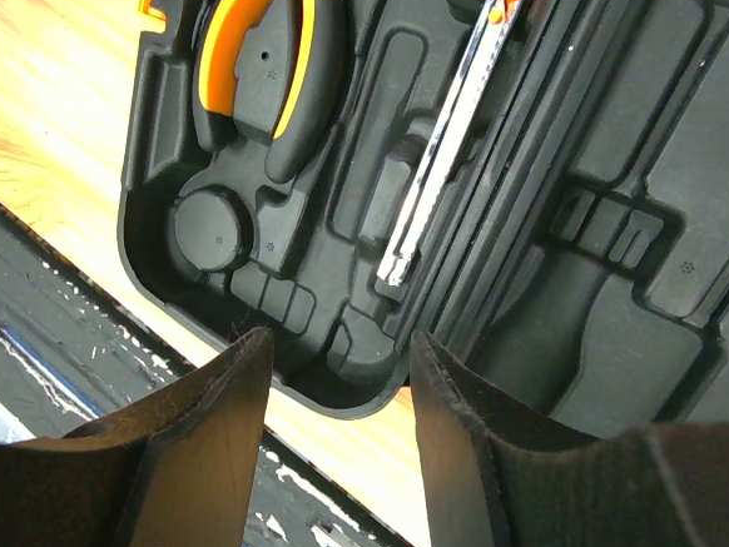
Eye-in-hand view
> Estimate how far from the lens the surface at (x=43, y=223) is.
The surface at (x=43, y=223) sits about 0.281 m away.
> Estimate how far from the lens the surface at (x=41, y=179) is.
The surface at (x=41, y=179) sits about 0.275 m away.
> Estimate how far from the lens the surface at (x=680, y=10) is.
The surface at (x=680, y=10) sits about 0.127 m away.
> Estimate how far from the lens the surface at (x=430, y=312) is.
The surface at (x=430, y=312) sits about 0.162 m away.
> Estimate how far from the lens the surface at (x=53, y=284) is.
The surface at (x=53, y=284) sits about 0.287 m away.
